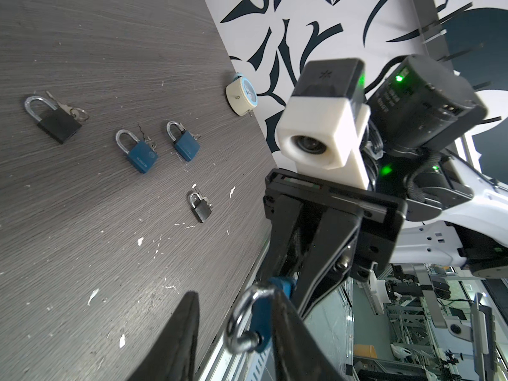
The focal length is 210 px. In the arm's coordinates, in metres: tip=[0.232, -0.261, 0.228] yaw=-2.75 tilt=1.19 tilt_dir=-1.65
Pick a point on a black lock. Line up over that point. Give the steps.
Black lock: pixel (200, 208)
Going straight down, the gripper lands at: (72, 309)
Gap right in the image ≈ 0.152 m
Gap up in the image ≈ 0.147 m
Image right, in the arm's axes = (cos(yaw), sin(yaw)) = (cos(-2.75), sin(-2.75)) = (-0.924, -0.382)
Image up, in the arm's axes = (-sin(yaw), cos(yaw)) = (0.382, -0.924)
Move = gap right × image right + gap up × image up = 0.152 × (-0.924, -0.382) + 0.147 × (0.382, -0.924) = (-0.084, -0.194) m
New position = tip + move = (0.232, -0.261) + (-0.084, -0.194) = (0.148, -0.455) m
Distance to move = √((-0.084)² + (-0.194)²) = 0.211 m
Lined up to begin with (within 0.02 m)? 0.211 ≥ 0.02, so no
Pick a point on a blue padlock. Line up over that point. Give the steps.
Blue padlock: pixel (185, 144)
Going straight down, the gripper lands at: (72, 309)
Gap right in the image ≈ 0.098 m
Gap up in the image ≈ 0.243 m
Image right, in the arm's axes = (cos(yaw), sin(yaw)) = (cos(-2.75), sin(-2.75)) = (-0.924, -0.382)
Image up, in the arm's axes = (-sin(yaw), cos(yaw)) = (0.382, -0.924)
Move = gap right × image right + gap up × image up = 0.098 × (-0.924, -0.382) + 0.243 × (0.382, -0.924) = (0.002, -0.262) m
New position = tip + move = (0.232, -0.261) + (0.002, -0.262) = (0.234, -0.523) m
Distance to move = √(0.002² + (-0.262)²) = 0.262 m
Lined up to begin with (within 0.02 m)? 0.262 ≥ 0.02, so no
